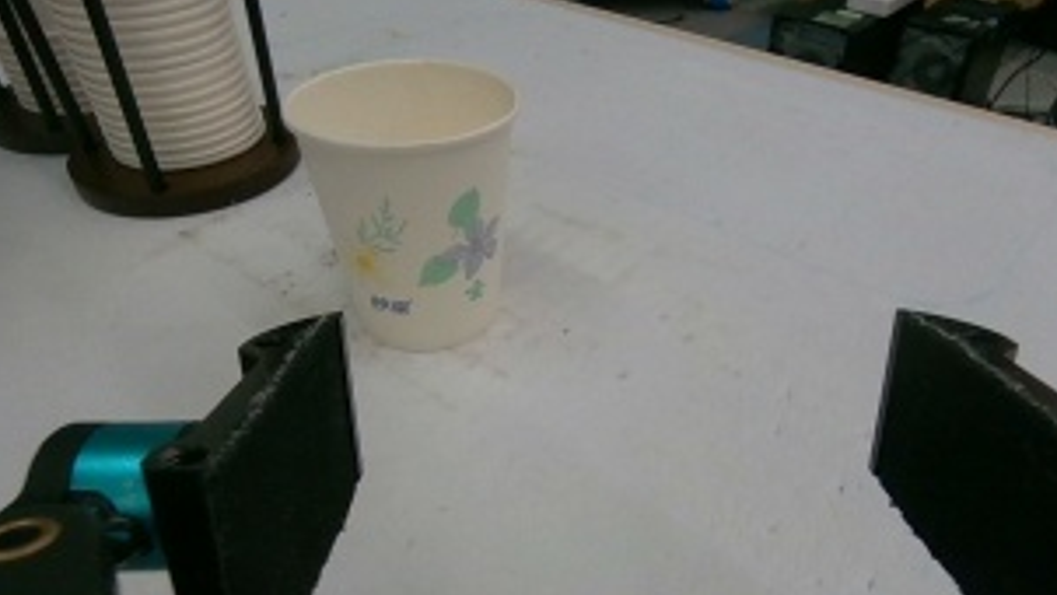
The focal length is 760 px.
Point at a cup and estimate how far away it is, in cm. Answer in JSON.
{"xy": [411, 201], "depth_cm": 22.9}
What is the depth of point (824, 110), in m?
0.44
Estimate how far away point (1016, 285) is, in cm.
30.6
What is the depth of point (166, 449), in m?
0.08
